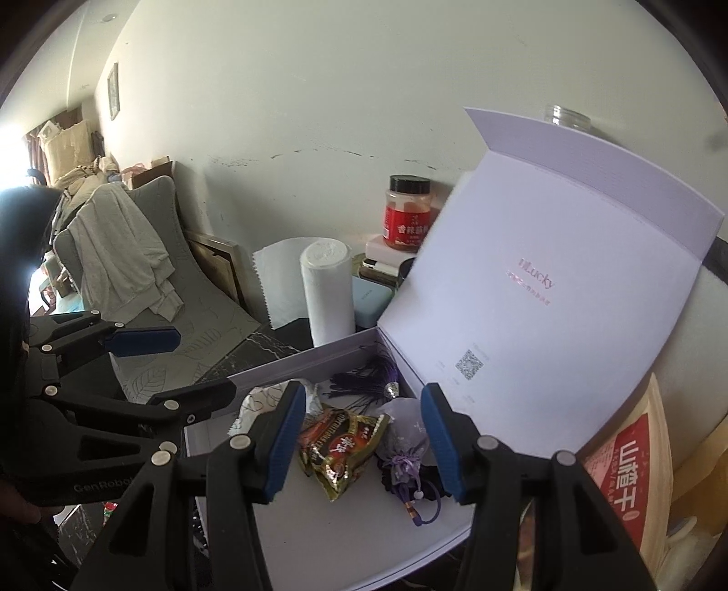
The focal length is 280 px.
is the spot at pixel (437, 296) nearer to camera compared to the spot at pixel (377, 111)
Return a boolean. True
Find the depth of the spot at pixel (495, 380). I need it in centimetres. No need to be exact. 19cm.
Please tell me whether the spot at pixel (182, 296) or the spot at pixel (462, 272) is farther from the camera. The spot at pixel (182, 296).
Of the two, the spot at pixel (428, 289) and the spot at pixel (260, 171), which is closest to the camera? The spot at pixel (428, 289).
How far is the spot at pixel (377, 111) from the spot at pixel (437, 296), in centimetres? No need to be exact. 33cm.
